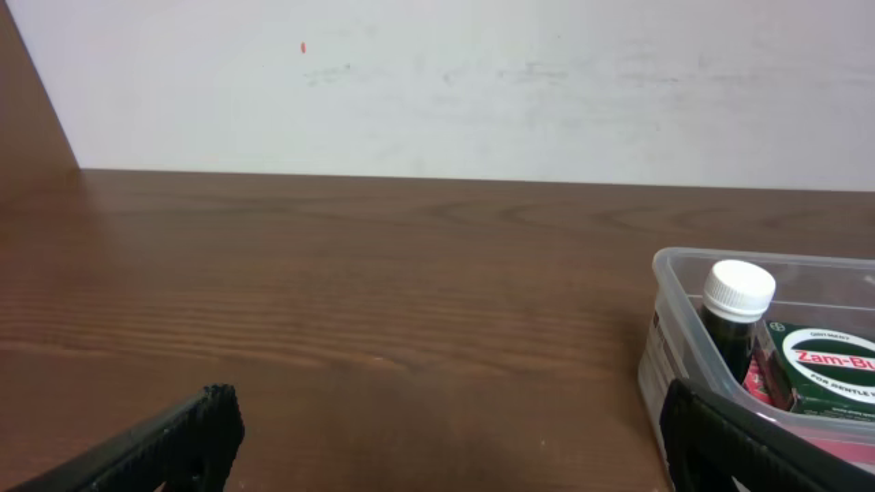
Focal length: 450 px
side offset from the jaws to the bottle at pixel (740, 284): right: 0.150 metres
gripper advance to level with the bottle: 0.120 metres
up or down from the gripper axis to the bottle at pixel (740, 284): down
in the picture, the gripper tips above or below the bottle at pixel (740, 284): below
